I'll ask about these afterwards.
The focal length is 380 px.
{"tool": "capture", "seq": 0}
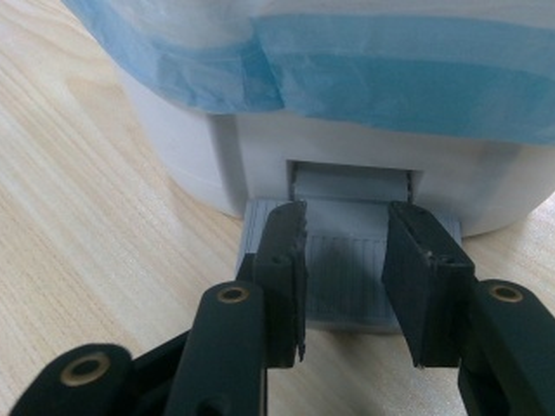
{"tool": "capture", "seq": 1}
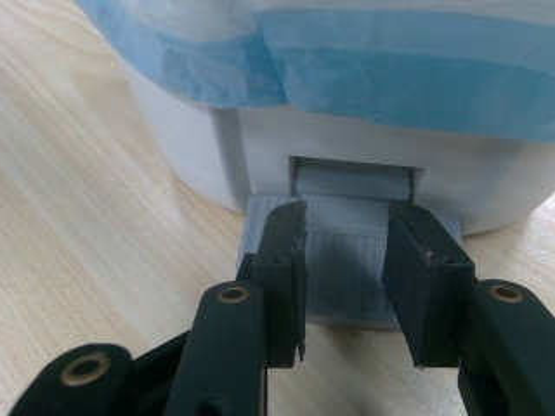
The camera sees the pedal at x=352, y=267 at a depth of 9.8cm.
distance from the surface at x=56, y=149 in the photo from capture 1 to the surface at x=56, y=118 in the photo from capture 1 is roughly 2.2cm
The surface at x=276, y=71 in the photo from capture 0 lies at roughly 7.3cm from the camera.
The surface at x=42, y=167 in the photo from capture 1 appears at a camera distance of 16.4cm.
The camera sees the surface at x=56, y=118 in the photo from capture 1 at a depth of 18.3cm.
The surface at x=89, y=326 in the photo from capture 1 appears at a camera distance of 12.0cm.
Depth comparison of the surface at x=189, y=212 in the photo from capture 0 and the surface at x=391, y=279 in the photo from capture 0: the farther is the surface at x=189, y=212 in the photo from capture 0.
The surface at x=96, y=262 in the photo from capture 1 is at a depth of 13.4cm.
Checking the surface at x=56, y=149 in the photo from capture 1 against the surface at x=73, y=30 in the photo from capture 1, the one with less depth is the surface at x=56, y=149 in the photo from capture 1.
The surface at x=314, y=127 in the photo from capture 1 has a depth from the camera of 10.2cm.
